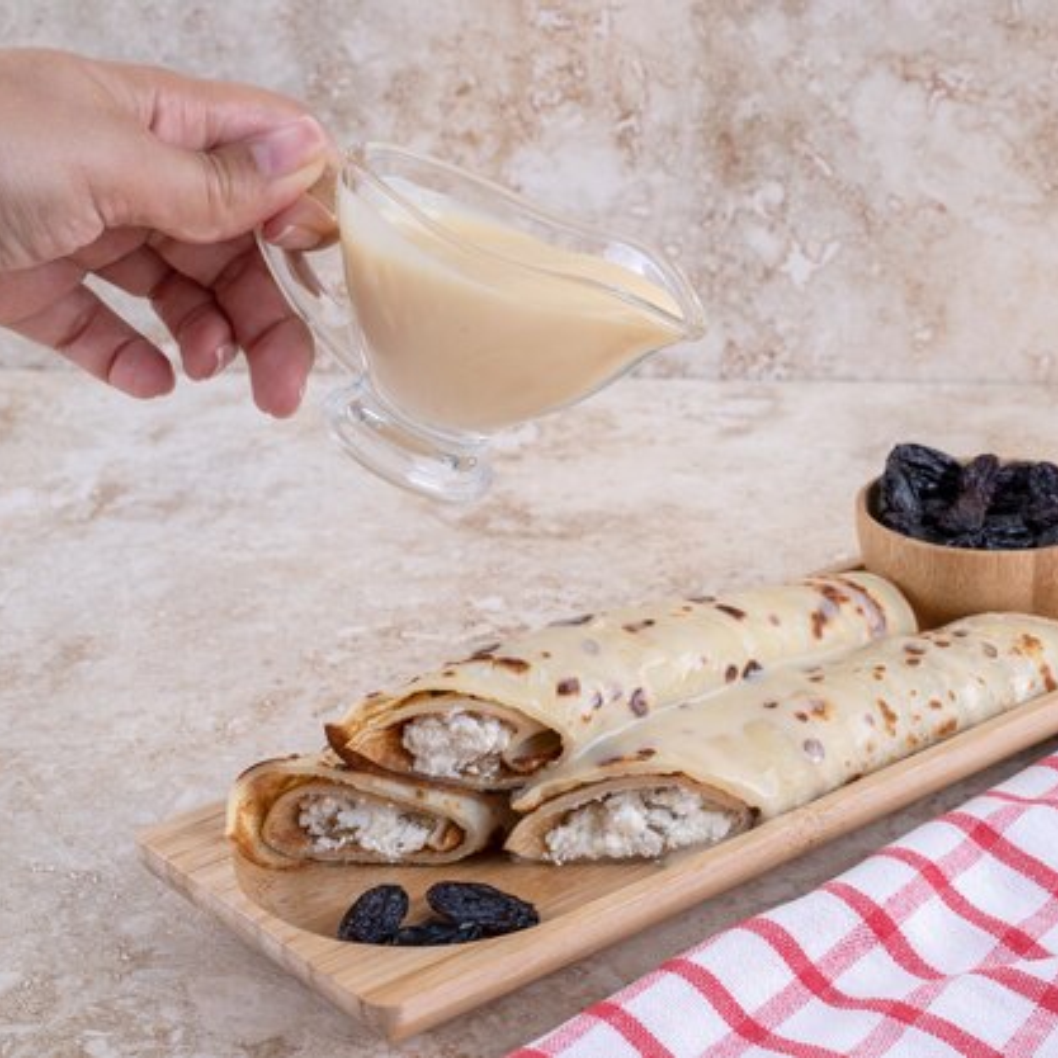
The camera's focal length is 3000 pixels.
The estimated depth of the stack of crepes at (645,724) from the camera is 82.7 centimetres.
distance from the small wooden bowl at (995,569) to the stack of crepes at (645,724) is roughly 15.5 centimetres
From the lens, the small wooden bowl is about 93.3 centimetres away.
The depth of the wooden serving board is 76.5 centimetres.
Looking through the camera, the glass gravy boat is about 77.1 centimetres away.
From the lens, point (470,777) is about 80.8 centimetres away.
